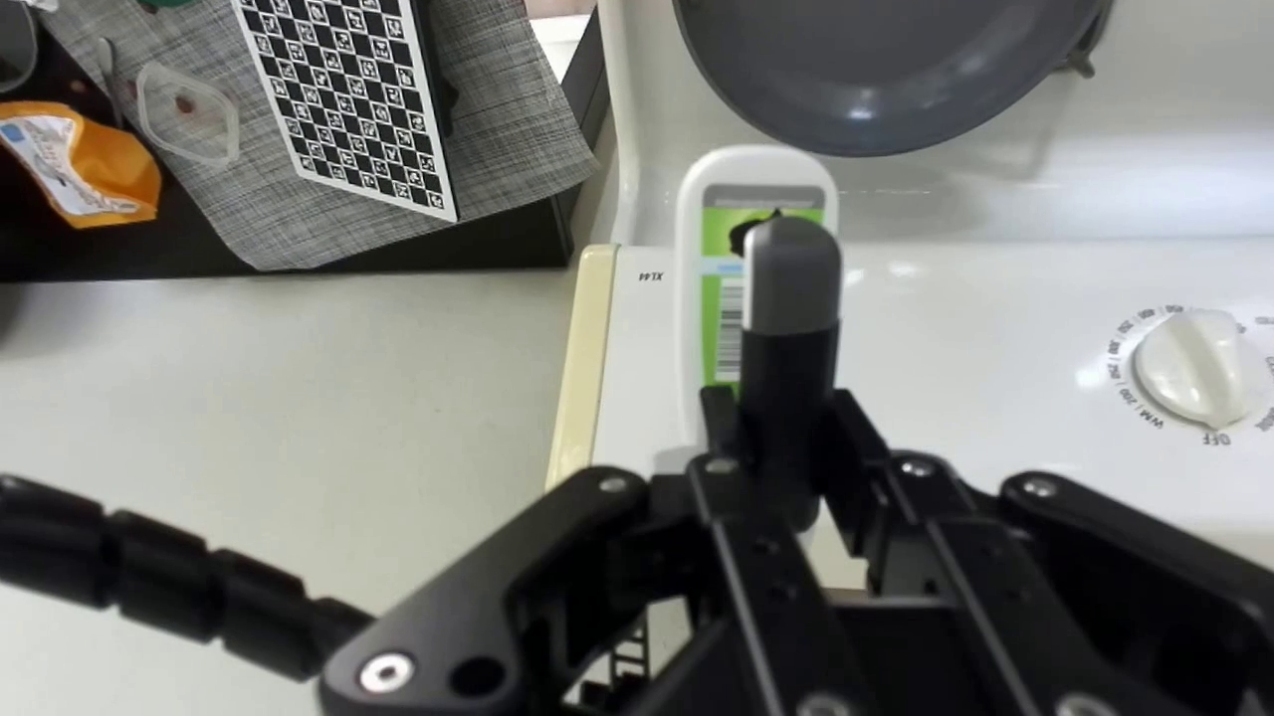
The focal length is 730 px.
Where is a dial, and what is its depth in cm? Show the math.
Pixel: (1196, 361)
Endpoints: (1166, 320), (1234, 422)
Size in pixels = sqrt((1234 - 1166)^2 + (422 - 320)^2) = 123 px
Physical size: about 5.0 cm
Distance from the camera = focal length * physical size / size in pixels = 730 * 5.0 / 123 = 29.7 cm
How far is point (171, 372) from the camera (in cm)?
77.2
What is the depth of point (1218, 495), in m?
0.305
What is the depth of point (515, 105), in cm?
67.5
